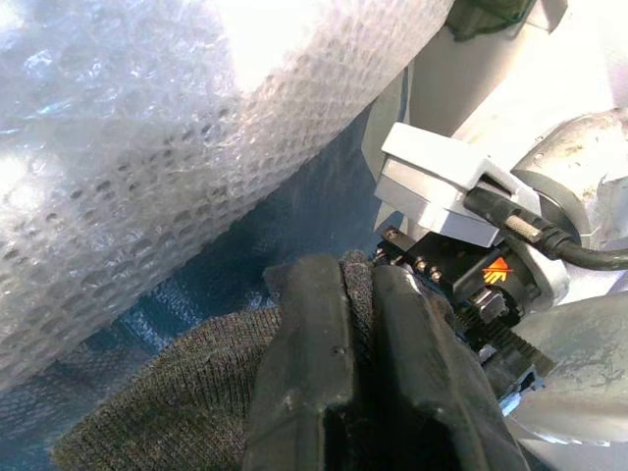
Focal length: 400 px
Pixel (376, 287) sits 8 cm from the camera.
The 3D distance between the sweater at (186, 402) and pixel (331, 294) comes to 4 cm.
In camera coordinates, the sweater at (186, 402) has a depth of 9 cm.
